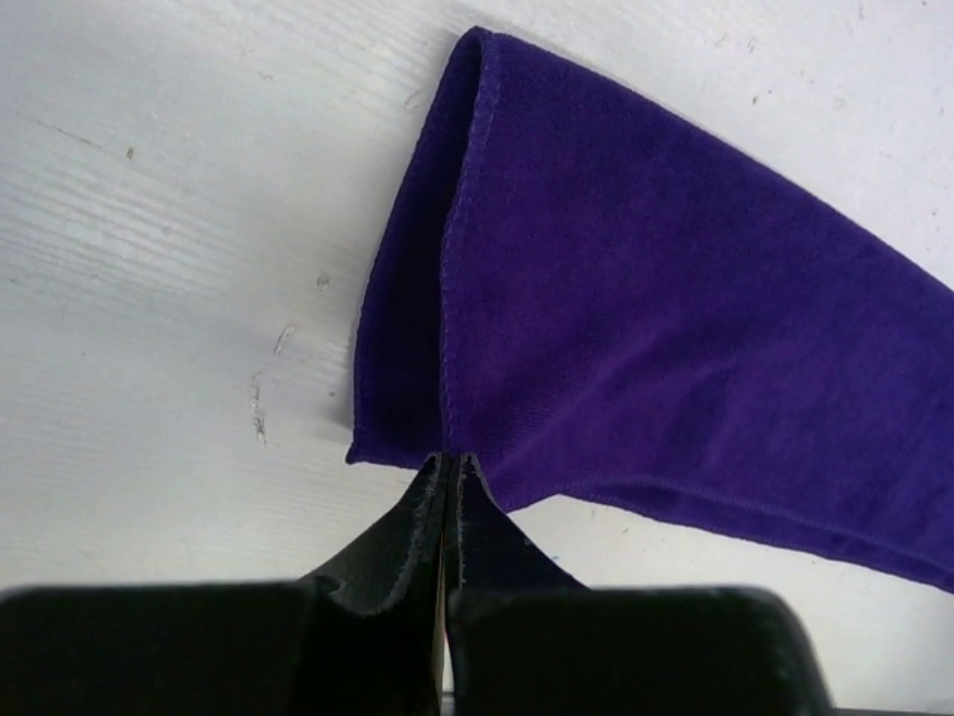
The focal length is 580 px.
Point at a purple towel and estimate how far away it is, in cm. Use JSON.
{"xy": [614, 312], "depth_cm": 21.8}
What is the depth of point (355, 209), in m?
0.18
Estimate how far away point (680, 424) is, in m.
0.25
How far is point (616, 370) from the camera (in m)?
0.23
